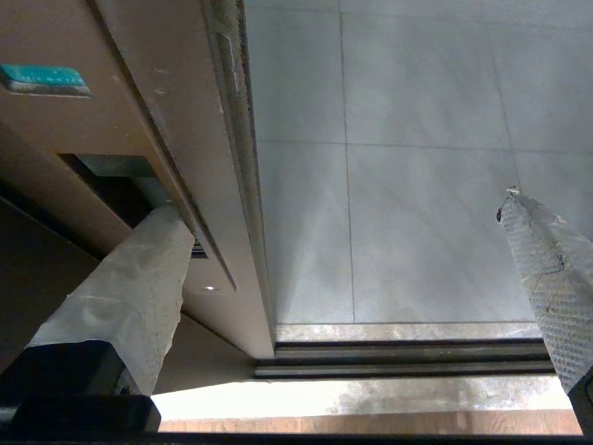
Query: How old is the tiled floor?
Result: The photo can't show how old the tiled floor is.
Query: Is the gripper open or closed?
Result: The gripper is open, with its two fingers spread wide apart.
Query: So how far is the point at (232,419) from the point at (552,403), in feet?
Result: 3
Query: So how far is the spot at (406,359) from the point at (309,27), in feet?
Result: 4
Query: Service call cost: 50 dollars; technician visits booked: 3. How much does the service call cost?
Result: The service call costs 50 dollars.
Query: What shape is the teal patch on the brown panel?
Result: It looks like a narrow rectangle lying on its side.
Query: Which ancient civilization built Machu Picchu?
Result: Machu Picchu was built by the Inca in the 15th century.
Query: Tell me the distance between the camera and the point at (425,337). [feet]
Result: 4
